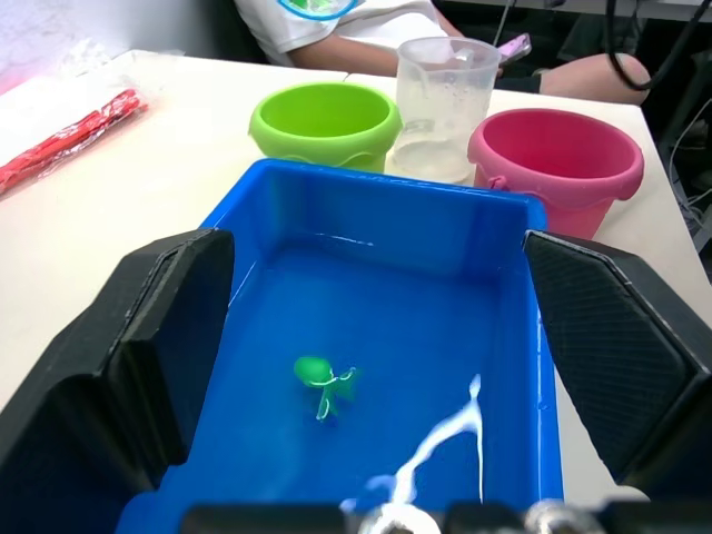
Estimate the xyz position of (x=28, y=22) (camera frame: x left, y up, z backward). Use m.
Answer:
(0.441, 0.324, -0.581)

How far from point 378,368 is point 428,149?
246mm

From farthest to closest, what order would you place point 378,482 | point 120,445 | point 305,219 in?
1. point 305,219
2. point 378,482
3. point 120,445

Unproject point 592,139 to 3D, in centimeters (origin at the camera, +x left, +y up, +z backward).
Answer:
(-18.9, 9.6, -33.6)

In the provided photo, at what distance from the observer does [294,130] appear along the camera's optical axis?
38.1 cm

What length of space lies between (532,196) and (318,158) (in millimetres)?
145

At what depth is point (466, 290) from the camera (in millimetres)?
300

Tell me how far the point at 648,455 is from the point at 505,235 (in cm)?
23.0

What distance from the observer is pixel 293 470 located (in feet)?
0.695

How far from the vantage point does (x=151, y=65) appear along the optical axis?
0.659m

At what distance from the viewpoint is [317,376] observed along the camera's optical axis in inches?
9.29

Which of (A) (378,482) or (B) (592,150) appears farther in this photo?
(B) (592,150)

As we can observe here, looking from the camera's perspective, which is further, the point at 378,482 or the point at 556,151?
the point at 556,151

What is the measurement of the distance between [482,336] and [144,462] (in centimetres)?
23.5

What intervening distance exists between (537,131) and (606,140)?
5.2cm

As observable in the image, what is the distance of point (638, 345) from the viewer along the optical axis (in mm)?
62

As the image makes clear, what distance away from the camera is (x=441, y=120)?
39.8cm

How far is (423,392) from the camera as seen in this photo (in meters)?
0.240

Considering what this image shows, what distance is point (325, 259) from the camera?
325mm

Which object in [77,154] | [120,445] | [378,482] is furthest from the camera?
[77,154]

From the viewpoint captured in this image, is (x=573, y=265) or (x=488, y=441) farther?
(x=488, y=441)

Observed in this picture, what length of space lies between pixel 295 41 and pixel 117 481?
90.3cm

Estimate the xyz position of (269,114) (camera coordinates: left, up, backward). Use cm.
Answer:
(6.8, 12.1, -35.3)
